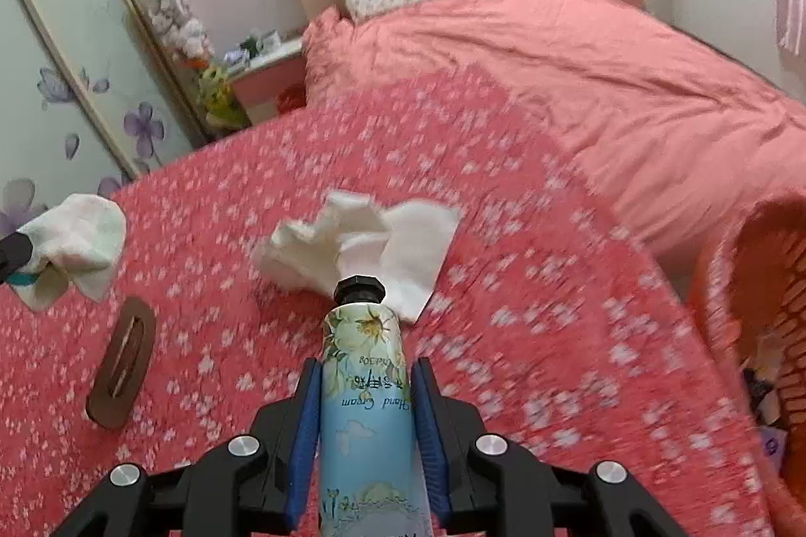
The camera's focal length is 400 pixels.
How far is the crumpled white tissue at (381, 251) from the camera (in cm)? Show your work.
Real size ≈ 9.1 cm
Edges: (280, 222), (441, 268)
Size in pixels = sqrt((441 - 280)^2 + (268 - 222)^2) = 167 px
Depth = focal length * real size / size in pixels = 400 * 9.1 / 167 = 21.8 cm
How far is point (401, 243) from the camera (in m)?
0.225
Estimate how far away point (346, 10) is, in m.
1.678
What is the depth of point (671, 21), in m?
1.829
